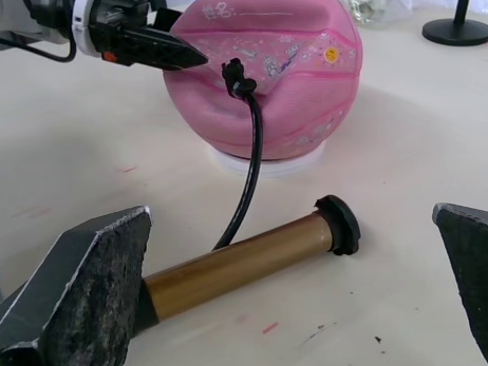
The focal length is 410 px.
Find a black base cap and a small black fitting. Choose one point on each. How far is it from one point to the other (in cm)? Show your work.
Black base cap: at (445, 32), depth ≈ 60.6 cm
Small black fitting: at (341, 220), depth ≈ 28.5 cm
Offset across the image ≈ 34.0 cm
Depth offset = 60.6 − 28.5 = 32.1 cm
Distance = √(offset across the image² + depth offset²) = √(34.0² + 32.1²) = 46.8 cm
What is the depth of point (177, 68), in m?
0.354
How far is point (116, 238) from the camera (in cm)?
8.0
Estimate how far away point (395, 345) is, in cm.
24.9
